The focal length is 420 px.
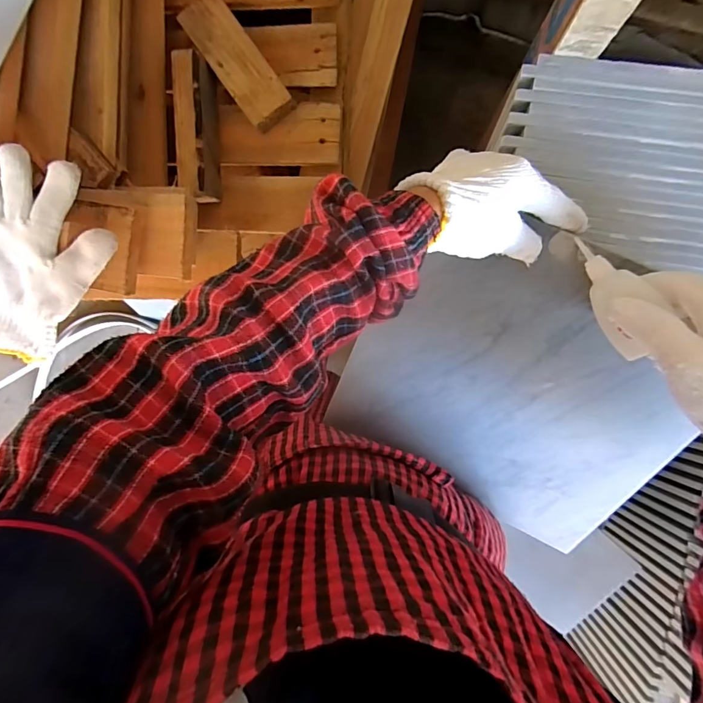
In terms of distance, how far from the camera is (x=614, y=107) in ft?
1.224

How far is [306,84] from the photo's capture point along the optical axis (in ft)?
1.798

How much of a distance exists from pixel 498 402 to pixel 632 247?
0.611 ft

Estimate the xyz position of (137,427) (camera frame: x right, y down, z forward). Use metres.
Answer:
(-0.094, 0.033, 0.186)

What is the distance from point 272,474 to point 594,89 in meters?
0.445

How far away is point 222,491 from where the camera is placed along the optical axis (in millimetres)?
187

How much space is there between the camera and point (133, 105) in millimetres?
505

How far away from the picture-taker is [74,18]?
0.399m

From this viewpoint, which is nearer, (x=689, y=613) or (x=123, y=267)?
(x=689, y=613)

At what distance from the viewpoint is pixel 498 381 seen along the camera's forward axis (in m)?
0.409

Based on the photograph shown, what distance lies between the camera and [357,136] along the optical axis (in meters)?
0.636

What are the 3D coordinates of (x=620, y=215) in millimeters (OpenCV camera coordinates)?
(243, -124, 378)

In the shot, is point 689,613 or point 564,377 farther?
point 564,377

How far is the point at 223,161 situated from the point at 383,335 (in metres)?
0.355

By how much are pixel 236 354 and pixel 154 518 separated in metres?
0.075

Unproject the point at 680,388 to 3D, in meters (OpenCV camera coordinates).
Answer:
(0.207, 0.022, 0.271)

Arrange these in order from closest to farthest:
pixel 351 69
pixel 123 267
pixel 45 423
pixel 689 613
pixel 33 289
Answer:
1. pixel 45 423
2. pixel 689 613
3. pixel 33 289
4. pixel 123 267
5. pixel 351 69

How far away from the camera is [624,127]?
37.7 cm

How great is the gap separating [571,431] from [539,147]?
0.885 feet

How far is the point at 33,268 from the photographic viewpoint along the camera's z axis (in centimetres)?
36.0

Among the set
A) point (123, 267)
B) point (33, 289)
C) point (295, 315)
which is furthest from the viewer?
point (123, 267)

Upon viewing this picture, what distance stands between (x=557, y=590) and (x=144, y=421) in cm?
71.8

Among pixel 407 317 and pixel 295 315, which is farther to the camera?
pixel 407 317
